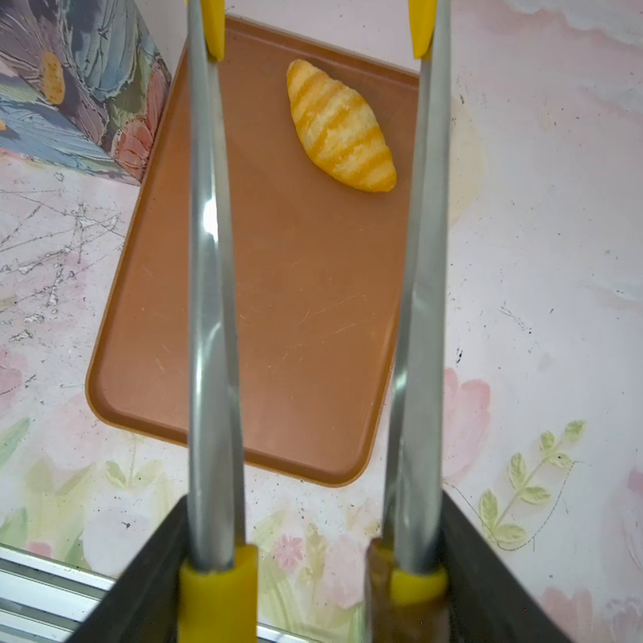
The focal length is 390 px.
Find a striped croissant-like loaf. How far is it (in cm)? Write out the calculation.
Location: (341, 138)
Endpoints: (302, 143), (372, 112)
Span in the image = sqrt((372 - 302)**2 + (143 - 112)**2) = 77 px
Actual span ~ 6.8 cm
Depth = focal length * actual span / span in the image = 390 * 6.8 / 77 = 34.4 cm
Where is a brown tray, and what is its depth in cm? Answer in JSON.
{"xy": [319, 236], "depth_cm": 37.7}
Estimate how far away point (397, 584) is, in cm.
7.3
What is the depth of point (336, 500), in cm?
36.5
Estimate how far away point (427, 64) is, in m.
0.08
